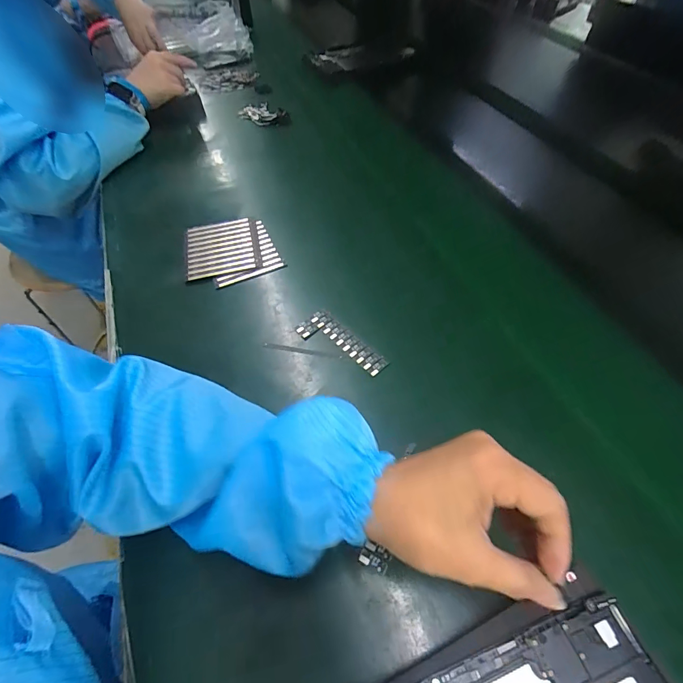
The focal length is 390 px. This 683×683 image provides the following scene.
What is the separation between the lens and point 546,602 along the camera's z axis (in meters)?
0.206

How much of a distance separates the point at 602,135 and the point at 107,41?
1.236 m

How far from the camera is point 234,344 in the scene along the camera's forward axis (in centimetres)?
39.9

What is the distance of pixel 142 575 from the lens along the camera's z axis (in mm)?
281

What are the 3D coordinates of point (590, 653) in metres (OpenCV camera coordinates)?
(0.144, 0.181, 0.224)

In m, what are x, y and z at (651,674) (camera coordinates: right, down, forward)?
(0.174, 0.187, 0.217)

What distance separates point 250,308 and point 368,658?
324 mm

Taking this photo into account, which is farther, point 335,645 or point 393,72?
point 393,72

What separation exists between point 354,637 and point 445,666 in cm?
6.2

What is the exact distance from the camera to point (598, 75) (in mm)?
892

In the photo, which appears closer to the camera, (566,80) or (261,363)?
(261,363)

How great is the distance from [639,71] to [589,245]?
50.1 cm

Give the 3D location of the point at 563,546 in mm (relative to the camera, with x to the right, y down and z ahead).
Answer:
(114, 105, 197)

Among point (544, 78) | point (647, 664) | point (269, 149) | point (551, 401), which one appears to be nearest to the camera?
point (647, 664)

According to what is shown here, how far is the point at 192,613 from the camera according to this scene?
27.3 cm

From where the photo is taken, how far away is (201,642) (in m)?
0.266

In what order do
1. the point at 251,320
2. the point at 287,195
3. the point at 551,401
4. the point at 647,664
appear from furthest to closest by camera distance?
the point at 287,195 → the point at 251,320 → the point at 551,401 → the point at 647,664

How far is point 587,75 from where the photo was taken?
905 millimetres

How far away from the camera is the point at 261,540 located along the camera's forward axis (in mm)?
227

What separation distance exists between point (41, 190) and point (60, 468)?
0.515m

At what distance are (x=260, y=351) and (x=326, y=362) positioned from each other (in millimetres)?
68

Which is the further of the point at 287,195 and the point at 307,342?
the point at 287,195

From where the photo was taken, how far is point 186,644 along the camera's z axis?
0.869 feet
